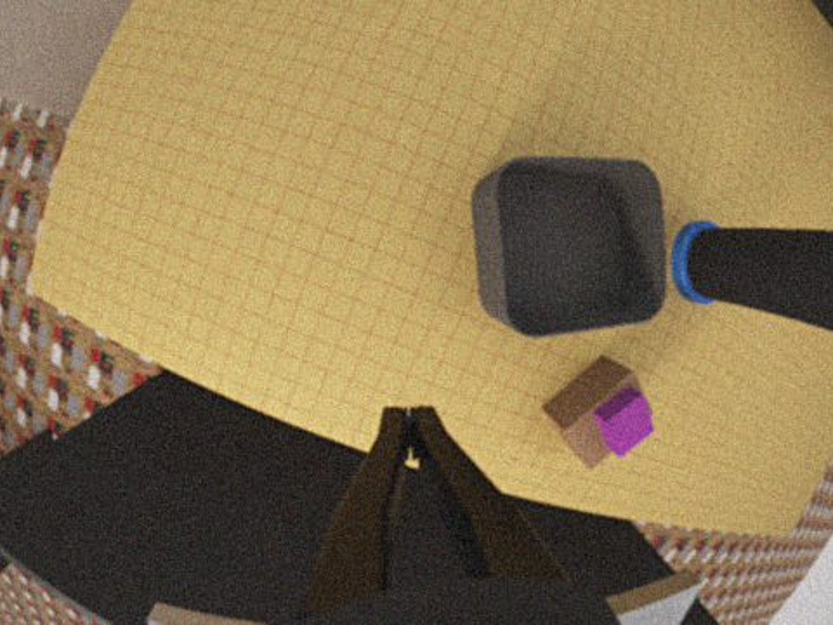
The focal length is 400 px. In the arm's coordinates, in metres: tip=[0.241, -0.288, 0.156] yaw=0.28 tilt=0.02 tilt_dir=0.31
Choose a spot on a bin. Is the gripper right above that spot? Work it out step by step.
Bin: pixel (570, 243)
Going straight down, the gripper lands at: (391, 332)
Gap right in the picture ≈ 0.164 m
Gap up in the picture ≈ 0.078 m
Picture right, in the arm's axes = (cos(yaw), sin(yaw)) = (cos(0.28), sin(0.28)) = (0.961, 0.276)
Picture up, in the arm's axes = (-sin(yaw), cos(yaw)) = (-0.276, 0.961)
Move = gap right · picture right + gap up · picture up = 0.164 · (0.961, 0.276) + 0.078 · (-0.276, 0.961) = (0.136, 0.120) m
Goal = tip + move = (0.241, -0.288) + (0.136, 0.120) = (0.377, -0.168) m
Length of the move = √(0.136² + 0.120²) = 0.181 m
Lined up (within 0.02 m)? 0.181 ≥ 0.02, so no
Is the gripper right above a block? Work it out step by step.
Block: pixel (625, 421)
Going straight down, the gripper lands at: (391, 332)
Gap right in the picture ≈ 0.191 m
Gap up in the picture ≈ -0.064 m
Picture right, in the arm's axes = (cos(yaw), sin(yaw)) = (cos(0.28), sin(0.28)) = (0.961, 0.276)
Picture up, in the arm's axes = (-sin(yaw), cos(yaw)) = (-0.276, 0.961)
Move = gap right · picture right + gap up · picture up = 0.191 · (0.961, 0.276) + (-0.064) · (-0.276, 0.961) = (0.201, -0.009) m
Goal = tip + move = (0.241, -0.288) + (0.201, -0.009) = (0.442, -0.297) m
Length of the move = √(0.201² + (-0.009)²) = 0.201 m
Lined up (within 0.02 m)? 0.201 ≥ 0.02, so no
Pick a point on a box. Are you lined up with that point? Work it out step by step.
Box: pixel (583, 403)
Going straight down, the gripper lands at: (391, 332)
Gap right in the picture ≈ 0.167 m
Gap up in the picture ≈ -0.059 m
Picture right, in the arm's axes = (cos(yaw), sin(yaw)) = (cos(0.28), sin(0.28)) = (0.961, 0.276)
Picture up, in the arm's axes = (-sin(yaw), cos(yaw)) = (-0.276, 0.961)
Move = gap right · picture right + gap up · picture up = 0.167 · (0.961, 0.276) + (-0.059) · (-0.276, 0.961) = (0.177, -0.011) m
Goal = tip + move = (0.241, -0.288) + (0.177, -0.011) = (0.418, -0.299) m
Length of the move = √(0.177² + (-0.011)²) = 0.177 m
Lined up (within 0.02 m)? 0.177 ≥ 0.02, so no
